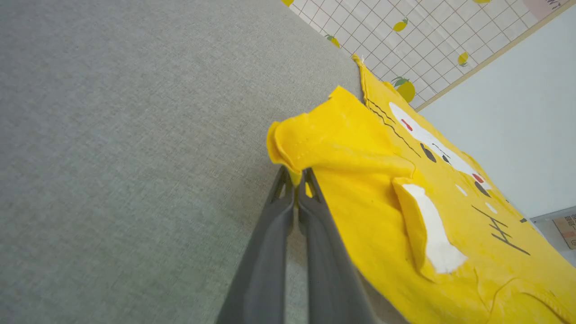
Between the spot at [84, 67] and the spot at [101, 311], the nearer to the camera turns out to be the spot at [101, 311].
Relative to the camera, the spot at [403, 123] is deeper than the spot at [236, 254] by 0.177 m.
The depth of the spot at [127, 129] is 0.138 m.
